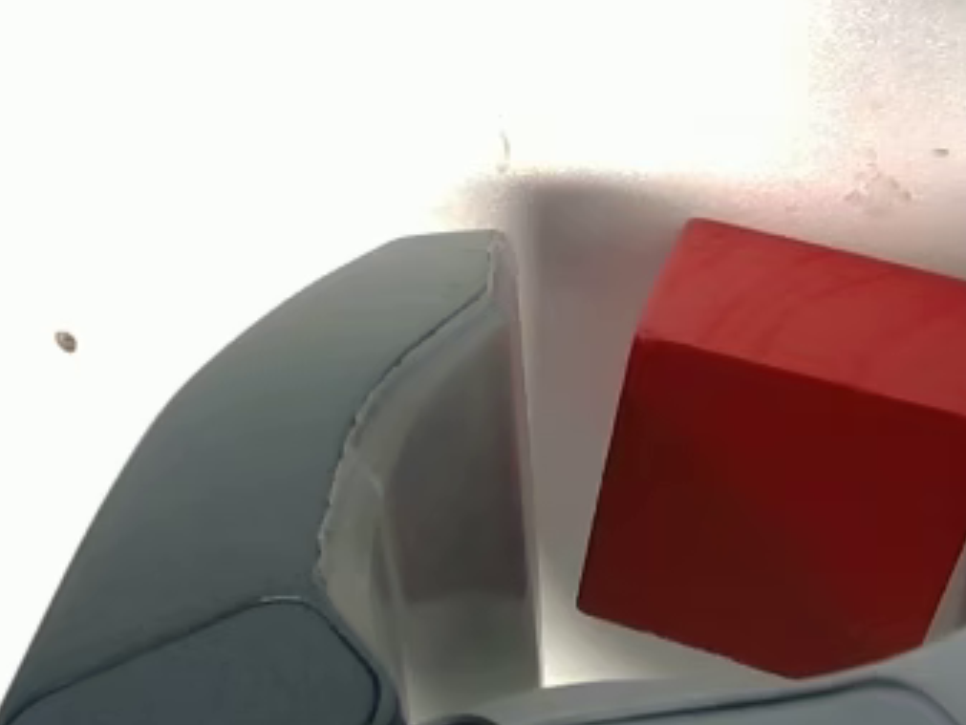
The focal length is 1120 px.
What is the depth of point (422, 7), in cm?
15.2
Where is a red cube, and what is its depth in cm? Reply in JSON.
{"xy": [798, 445], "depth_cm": 11.6}
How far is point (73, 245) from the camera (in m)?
0.19
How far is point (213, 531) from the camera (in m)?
0.08
